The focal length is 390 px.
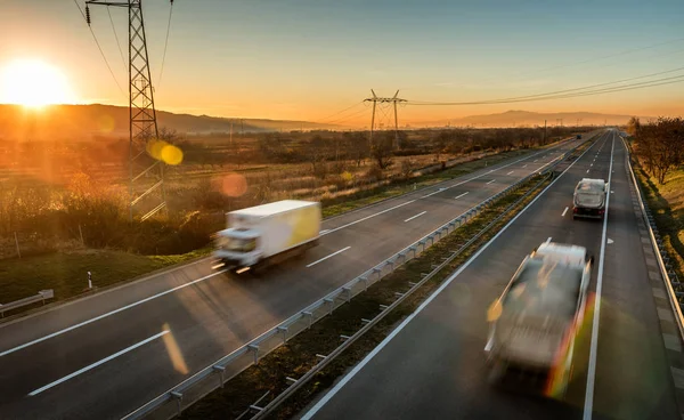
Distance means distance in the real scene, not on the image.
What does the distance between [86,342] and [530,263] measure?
43.8ft

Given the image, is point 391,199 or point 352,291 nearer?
point 352,291

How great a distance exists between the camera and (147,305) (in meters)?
14.0

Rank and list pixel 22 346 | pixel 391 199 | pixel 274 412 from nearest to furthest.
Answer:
pixel 274 412 → pixel 22 346 → pixel 391 199

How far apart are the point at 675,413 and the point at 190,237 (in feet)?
76.6

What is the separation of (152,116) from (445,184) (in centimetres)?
3144

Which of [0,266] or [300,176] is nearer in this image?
[0,266]

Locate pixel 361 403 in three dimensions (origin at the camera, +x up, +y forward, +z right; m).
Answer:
(-4.28, 8.54, 0.44)

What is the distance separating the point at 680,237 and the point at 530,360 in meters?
19.1

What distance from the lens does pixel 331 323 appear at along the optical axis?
40.5 ft

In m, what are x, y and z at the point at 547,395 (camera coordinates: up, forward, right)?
(-4.18, 8.70, 4.64)

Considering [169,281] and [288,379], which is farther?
[169,281]

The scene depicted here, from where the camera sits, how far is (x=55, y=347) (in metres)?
11.2

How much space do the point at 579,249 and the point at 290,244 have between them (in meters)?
11.6

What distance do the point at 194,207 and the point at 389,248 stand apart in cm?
2014

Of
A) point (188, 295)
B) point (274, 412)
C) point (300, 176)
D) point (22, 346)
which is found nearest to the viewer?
point (274, 412)

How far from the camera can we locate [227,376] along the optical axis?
32.2 ft

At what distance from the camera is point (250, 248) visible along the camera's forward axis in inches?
642

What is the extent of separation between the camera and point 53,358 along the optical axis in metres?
10.6

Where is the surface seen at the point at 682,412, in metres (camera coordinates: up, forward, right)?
(-4.37, 8.32, 7.35)

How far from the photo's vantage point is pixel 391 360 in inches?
402

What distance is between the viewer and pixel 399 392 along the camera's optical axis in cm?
895

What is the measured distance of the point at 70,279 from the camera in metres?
15.8
